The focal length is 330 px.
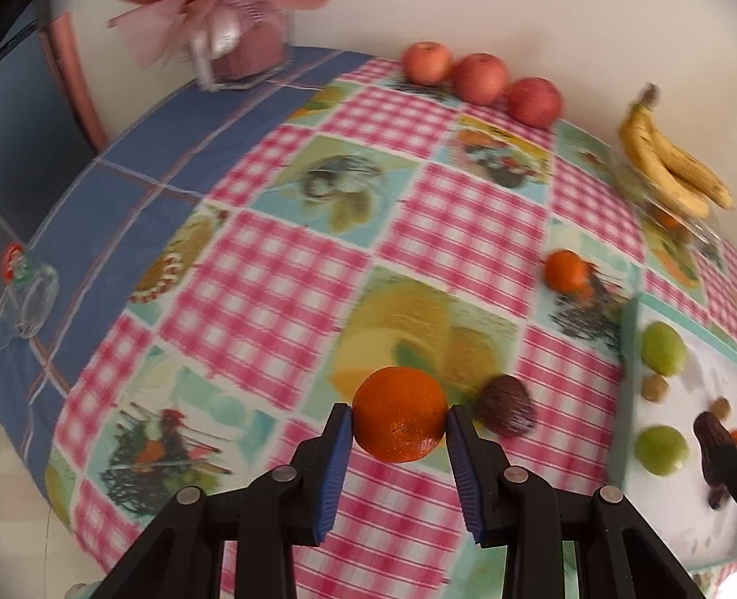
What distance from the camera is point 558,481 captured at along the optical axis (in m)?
0.16

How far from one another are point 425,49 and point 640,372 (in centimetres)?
45.5

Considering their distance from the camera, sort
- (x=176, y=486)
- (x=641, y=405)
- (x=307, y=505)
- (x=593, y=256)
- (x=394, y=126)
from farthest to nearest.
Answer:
(x=394, y=126) > (x=593, y=256) > (x=641, y=405) > (x=176, y=486) > (x=307, y=505)

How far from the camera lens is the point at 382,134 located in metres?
0.31

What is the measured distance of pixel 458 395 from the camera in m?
0.19

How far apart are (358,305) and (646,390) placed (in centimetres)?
23.8

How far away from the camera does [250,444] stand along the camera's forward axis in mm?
174

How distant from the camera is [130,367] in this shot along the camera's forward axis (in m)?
0.19

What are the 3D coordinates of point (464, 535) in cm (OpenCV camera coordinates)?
(5.5, 14.0, 15.1)

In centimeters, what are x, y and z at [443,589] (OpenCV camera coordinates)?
(4.1, 17.0, 13.1)

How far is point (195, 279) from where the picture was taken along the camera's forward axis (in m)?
0.23

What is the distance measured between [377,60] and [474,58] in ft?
0.57

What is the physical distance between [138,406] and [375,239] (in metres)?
0.21

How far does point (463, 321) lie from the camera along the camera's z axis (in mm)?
217

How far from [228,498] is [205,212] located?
255 mm

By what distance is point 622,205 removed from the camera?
29.0cm

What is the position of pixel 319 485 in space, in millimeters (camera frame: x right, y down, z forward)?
(-13, 47, 72)

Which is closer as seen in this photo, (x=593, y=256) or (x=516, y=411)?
(x=516, y=411)

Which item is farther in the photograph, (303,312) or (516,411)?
(303,312)

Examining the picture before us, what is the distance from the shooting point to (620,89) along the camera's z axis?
28.7cm

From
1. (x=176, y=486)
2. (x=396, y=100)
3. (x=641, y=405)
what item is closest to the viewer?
(x=176, y=486)

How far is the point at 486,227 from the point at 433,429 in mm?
198

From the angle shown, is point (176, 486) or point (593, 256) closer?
point (176, 486)
